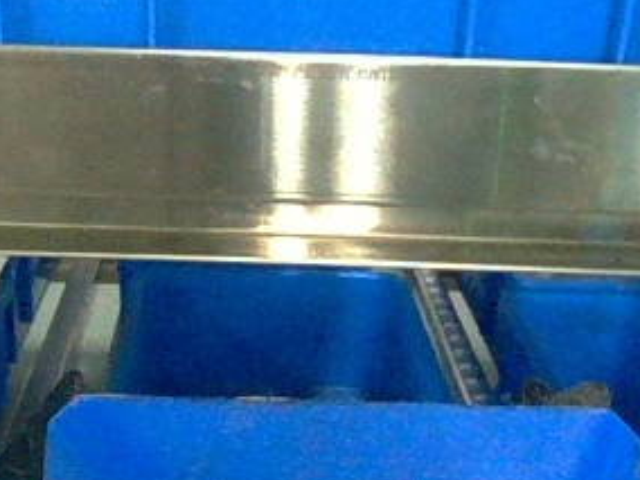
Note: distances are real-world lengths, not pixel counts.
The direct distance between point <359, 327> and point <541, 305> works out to 209 millimetres.
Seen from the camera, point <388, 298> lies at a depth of 1080 millimetres.
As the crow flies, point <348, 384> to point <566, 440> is 1054 millimetres.
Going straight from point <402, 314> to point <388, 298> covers 38 millimetres.
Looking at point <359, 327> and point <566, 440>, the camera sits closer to point <566, 440>.
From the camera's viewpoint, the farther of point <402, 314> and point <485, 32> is point <402, 314>.
